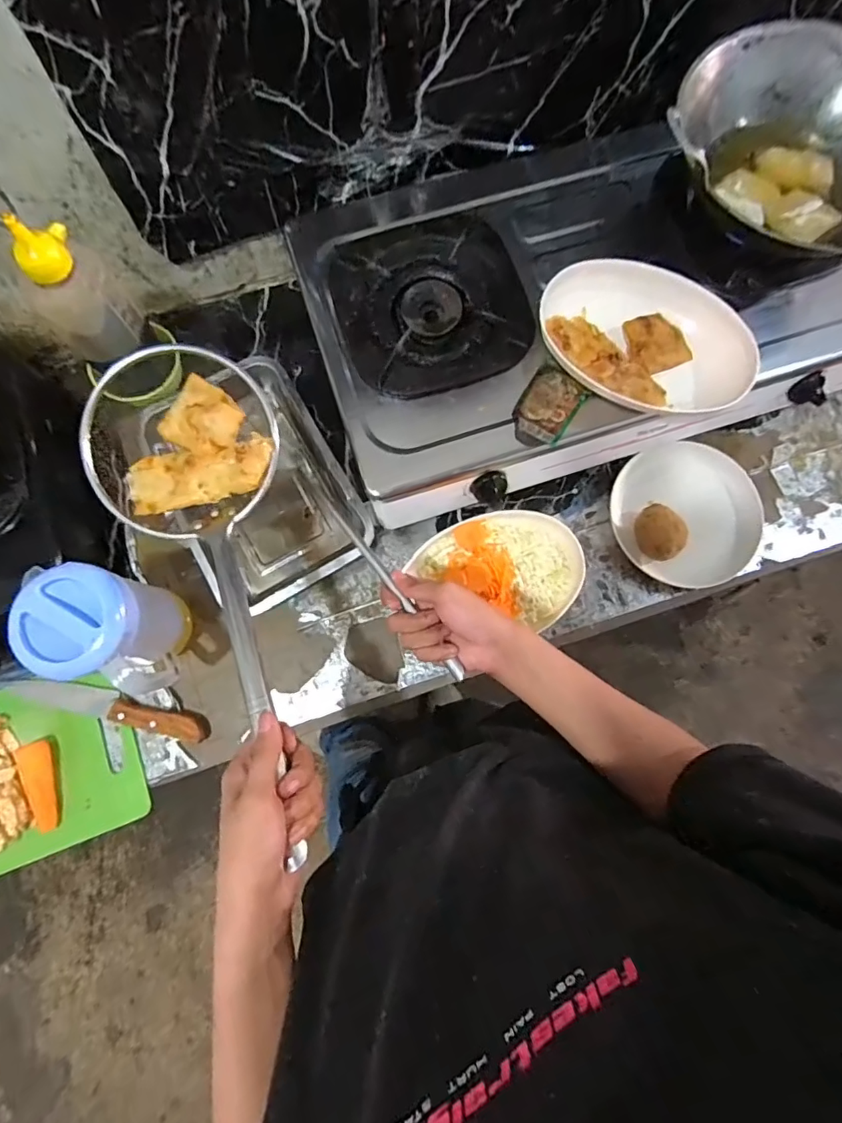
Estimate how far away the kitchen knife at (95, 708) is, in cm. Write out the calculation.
Edges: (7, 683), (208, 737)
Physical span across the view ≈ 25.2 cm
Span in pixels = sqrt((208 - 7)^2 + (737 - 683)^2) = 208 px
Focal length ≈ 510 px
Distance = focal length * physical span / span in pixels = 510 * 25.2 / 208 = 61.8 cm
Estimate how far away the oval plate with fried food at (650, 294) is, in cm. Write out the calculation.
Edges: (539, 303), (758, 376)
Physical span across the view ≈ 25.0 cm
Span in pixels = sqrt((758 - 539)^2 + (376 - 303)^2) = 231 px
Distance = focal length * physical span / span in pixels = 510 * 25.0 / 231 = 55.2 cm
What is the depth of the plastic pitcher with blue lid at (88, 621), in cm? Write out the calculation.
Edges: (10, 608), (188, 643)
Physical span across the view ≈ 19.6 cm
Span in pixels = sqrt((188 - 10)^2 + (643 - 608)^2) = 181 px
Distance = focal length * physical span / span in pixels = 510 * 19.6 / 181 = 55.2 cm
